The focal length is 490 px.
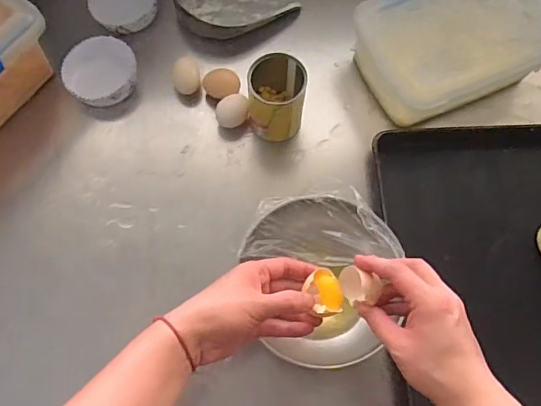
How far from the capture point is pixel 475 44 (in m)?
0.646

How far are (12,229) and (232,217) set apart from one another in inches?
11.23

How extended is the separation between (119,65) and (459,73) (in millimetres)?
456

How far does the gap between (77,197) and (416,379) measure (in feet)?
1.570

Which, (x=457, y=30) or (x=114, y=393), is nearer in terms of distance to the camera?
(x=114, y=393)

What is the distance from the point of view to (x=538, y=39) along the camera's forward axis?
0.644 metres

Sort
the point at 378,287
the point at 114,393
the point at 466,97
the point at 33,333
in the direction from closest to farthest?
the point at 114,393 → the point at 378,287 → the point at 33,333 → the point at 466,97

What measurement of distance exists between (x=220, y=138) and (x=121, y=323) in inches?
10.92

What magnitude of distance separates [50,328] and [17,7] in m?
0.389

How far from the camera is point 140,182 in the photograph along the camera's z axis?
2.143 feet

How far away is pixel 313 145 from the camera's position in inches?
26.91

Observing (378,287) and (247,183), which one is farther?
(247,183)

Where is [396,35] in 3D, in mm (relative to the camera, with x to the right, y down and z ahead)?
(166, -221, 640)

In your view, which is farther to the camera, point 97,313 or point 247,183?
point 247,183

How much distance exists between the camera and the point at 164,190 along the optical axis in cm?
65.2

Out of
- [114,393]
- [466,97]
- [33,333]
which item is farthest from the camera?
[466,97]

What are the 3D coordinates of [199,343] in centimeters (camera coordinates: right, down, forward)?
(-5.9, 11.7, 40.5)

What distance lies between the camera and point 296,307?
41.6 cm

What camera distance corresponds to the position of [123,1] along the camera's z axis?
71.2 cm

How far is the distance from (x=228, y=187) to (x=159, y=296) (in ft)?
0.555

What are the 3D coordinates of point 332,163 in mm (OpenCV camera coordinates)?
(86, -56, 677)

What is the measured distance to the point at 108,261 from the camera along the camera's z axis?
0.621 meters

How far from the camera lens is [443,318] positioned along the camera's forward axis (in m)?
0.373
